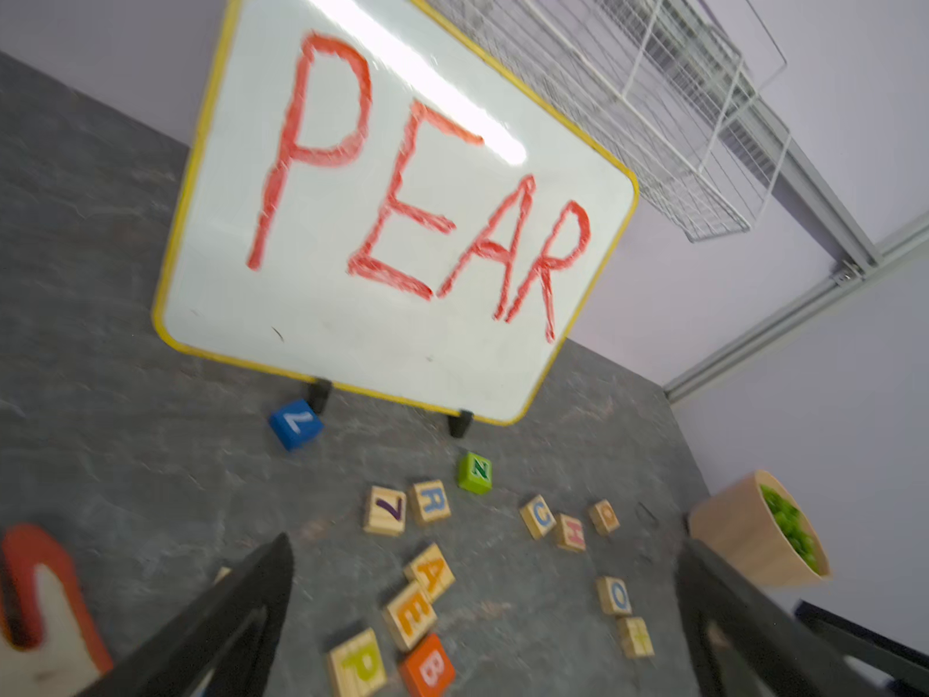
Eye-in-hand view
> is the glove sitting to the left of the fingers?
yes
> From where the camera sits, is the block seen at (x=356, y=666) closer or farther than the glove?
farther
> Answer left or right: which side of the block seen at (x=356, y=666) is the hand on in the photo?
right
